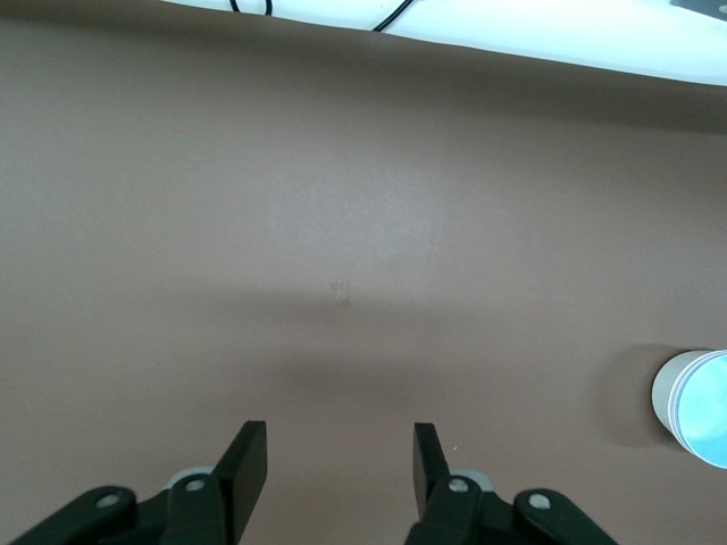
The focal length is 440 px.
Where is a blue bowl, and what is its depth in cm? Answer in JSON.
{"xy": [707, 411], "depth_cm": 46.5}
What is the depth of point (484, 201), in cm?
47.5
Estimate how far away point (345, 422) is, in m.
0.490
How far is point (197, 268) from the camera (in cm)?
47.3
